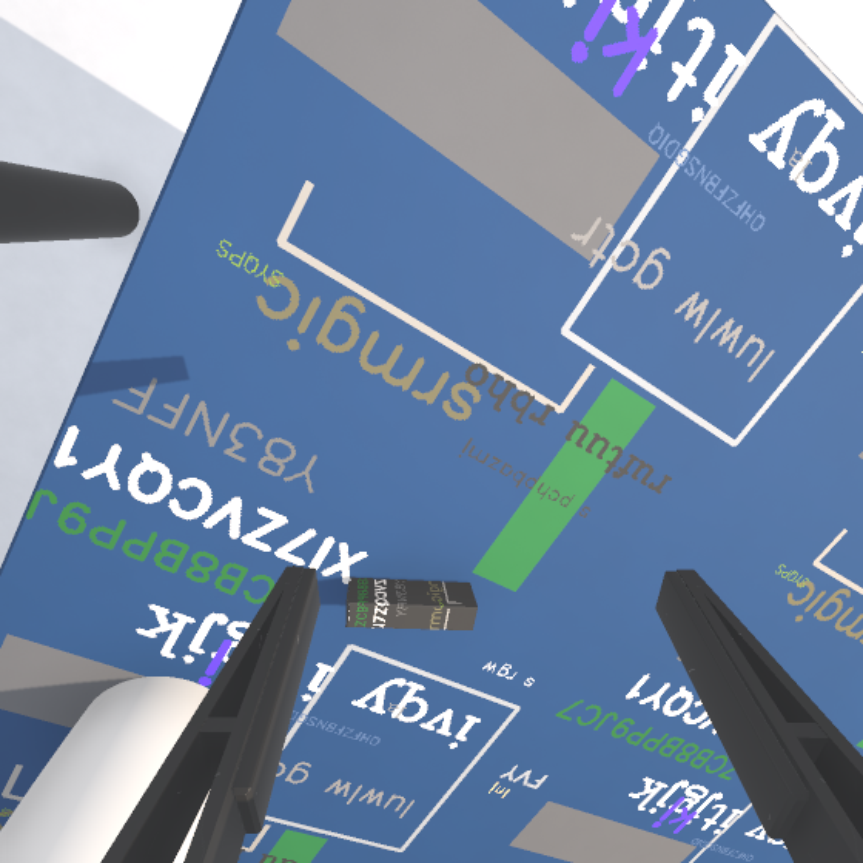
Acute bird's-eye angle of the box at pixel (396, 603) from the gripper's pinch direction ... 9°
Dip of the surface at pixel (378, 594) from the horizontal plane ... 90°
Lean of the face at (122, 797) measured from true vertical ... 4°
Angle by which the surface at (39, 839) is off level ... 86°
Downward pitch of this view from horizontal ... 67°
